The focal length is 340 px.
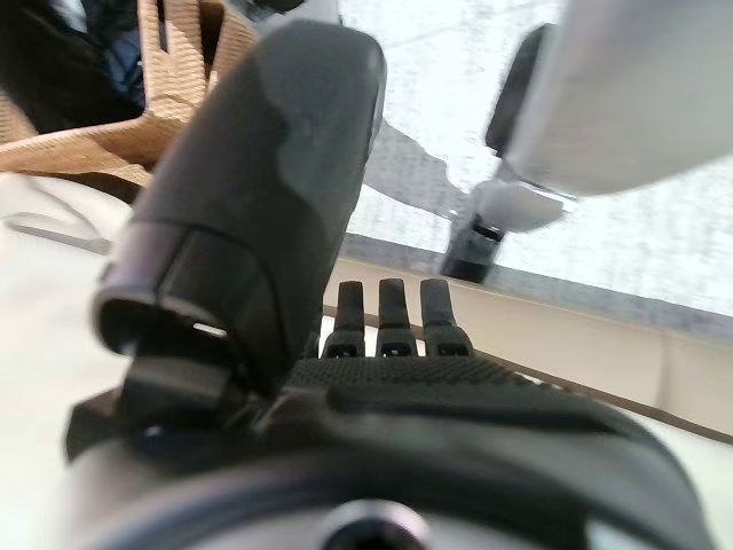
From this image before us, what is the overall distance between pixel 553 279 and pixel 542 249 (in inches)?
2.13

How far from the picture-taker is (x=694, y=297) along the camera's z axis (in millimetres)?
531

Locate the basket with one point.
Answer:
(172, 70)

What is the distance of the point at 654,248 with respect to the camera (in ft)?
1.76

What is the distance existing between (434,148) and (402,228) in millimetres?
142

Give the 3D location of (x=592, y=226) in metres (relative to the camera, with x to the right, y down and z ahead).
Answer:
(0.401, -0.074, 0.548)

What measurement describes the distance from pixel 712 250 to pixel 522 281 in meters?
0.27

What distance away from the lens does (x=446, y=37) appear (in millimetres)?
559

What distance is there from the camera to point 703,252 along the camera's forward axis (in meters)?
0.52

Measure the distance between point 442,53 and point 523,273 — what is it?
38.4 centimetres

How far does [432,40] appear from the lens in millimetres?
565

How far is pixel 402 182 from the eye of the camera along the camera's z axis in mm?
603

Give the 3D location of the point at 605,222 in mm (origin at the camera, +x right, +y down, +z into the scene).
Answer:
(418, -79, 544)

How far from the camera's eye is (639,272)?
0.55 meters

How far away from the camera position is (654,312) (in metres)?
0.55
